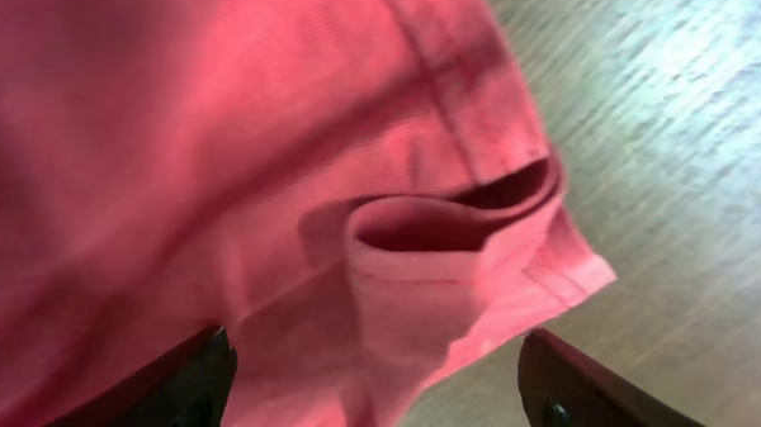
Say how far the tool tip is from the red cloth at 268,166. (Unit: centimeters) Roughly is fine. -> 5
